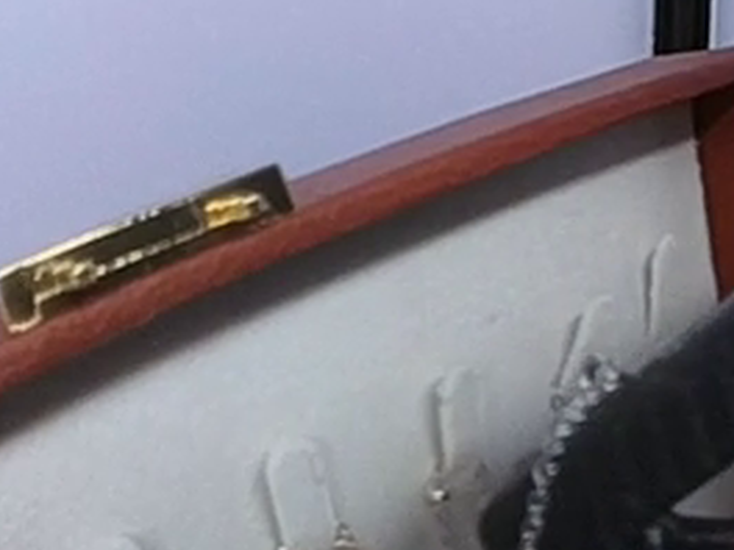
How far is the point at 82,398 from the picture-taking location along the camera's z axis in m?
0.104

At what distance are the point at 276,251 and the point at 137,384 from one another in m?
0.025

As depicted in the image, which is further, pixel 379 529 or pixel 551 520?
pixel 379 529

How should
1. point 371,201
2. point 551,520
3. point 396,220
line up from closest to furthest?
point 551,520 < point 371,201 < point 396,220

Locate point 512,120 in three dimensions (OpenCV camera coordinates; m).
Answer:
(0.019, -0.021, 0.128)

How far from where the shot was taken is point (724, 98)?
0.529ft

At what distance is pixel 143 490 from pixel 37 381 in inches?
0.75

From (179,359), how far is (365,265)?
0.094 feet

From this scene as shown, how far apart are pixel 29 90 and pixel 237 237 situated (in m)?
0.399

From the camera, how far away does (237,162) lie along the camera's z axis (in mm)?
527

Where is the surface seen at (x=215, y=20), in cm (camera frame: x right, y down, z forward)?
(-8.2, -13.5, 49.4)

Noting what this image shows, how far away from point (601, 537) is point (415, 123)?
1.687 ft

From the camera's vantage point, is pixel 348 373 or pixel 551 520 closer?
pixel 551 520

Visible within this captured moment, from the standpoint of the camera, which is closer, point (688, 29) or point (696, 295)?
point (696, 295)

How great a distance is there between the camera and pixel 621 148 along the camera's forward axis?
15.3 centimetres

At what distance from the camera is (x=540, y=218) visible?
144 mm

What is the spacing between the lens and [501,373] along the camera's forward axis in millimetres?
142

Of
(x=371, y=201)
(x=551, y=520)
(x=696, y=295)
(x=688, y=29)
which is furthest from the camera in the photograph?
(x=688, y=29)

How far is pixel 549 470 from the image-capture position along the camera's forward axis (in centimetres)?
8.2

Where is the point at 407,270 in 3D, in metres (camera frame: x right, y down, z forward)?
(0.005, -0.001, 0.130)

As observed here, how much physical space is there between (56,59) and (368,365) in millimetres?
383

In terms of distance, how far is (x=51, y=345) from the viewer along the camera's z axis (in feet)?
0.284

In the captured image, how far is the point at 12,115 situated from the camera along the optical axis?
17.81 inches
